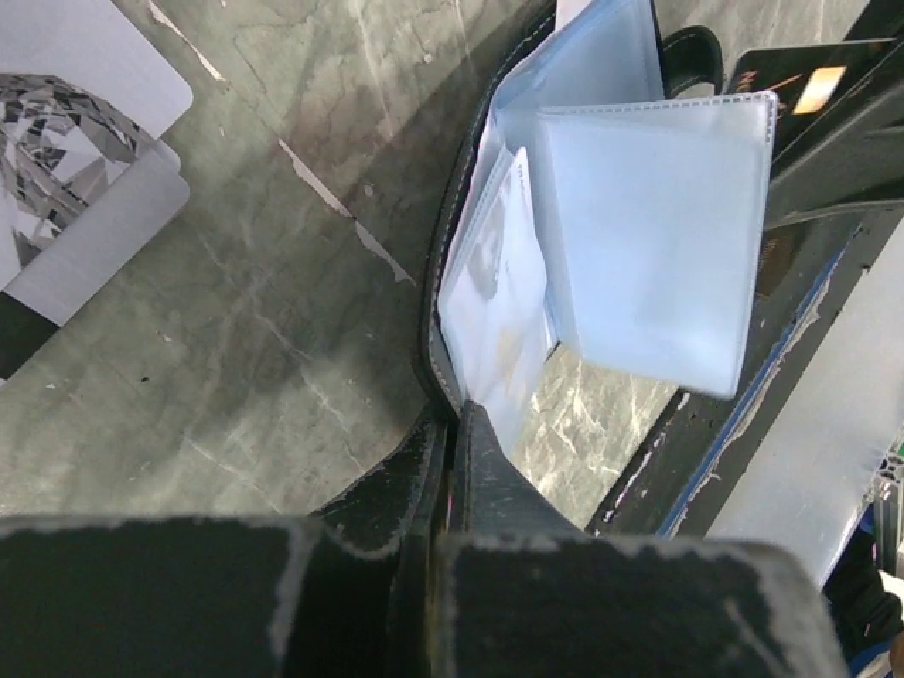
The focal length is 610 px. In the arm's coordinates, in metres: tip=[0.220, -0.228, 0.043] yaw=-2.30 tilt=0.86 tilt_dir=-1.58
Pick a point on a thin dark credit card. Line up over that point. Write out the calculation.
Thin dark credit card: pixel (814, 71)
Spot straight below the gripper: (379, 368)
Offset right in the picture ~ 0.071 m
Offset up in the picture ~ 0.080 m
Picture right, in the arm's axes = (cos(yaw), sin(yaw)) = (cos(-2.30), sin(-2.30)) = (-0.666, -0.746)
Picture up, in the arm's axes = (-sin(yaw), cos(yaw)) = (0.746, -0.666)
Move = offset right * picture right + offset up * picture up = 0.071 * (-0.666, -0.746) + 0.080 * (0.746, -0.666) = (0.012, -0.106) m
Target = tip + move = (0.220, -0.228) + (0.012, -0.106) = (0.232, -0.334) m
Distance to move = sqrt(0.012**2 + (-0.106)**2) = 0.107 m
Lined up before the move (within 0.02 m)? 0.107 >= 0.02, so no
